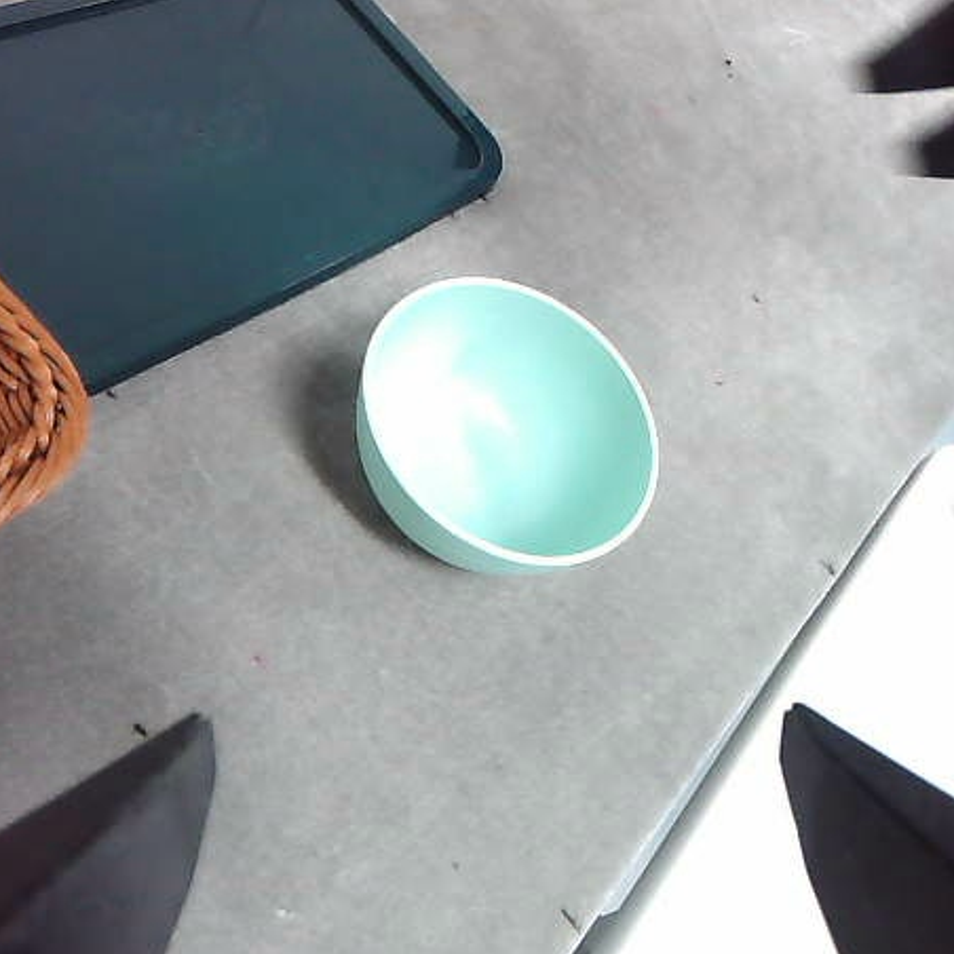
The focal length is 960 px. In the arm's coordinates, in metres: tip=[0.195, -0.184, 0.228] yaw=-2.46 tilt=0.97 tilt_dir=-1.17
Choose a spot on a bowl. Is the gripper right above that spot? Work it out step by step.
Bowl: at (509, 418)
Going straight down, the gripper lands at: (250, 952)
Gap right in the picture ≈ 0.083 m
Gap up in the picture ≈ 0.216 m
Picture right, in the arm's axes = (cos(yaw), sin(yaw)) = (cos(-2.46), sin(-2.46)) = (-0.777, -0.630)
Picture up, in the arm's axes = (-sin(yaw), cos(yaw)) = (0.630, -0.777)
Move = gap right × picture right + gap up × picture up = 0.083 × (-0.777, -0.630) + 0.216 × (0.630, -0.777) = (0.072, -0.220) m
Target = tip + move = (0.195, -0.184) + (0.072, -0.220) = (0.267, -0.404) m
Length of the move = √(0.072² + (-0.220)²) = 0.231 m
Lined up (within 0.02 m)? 0.231 ≥ 0.02, so no
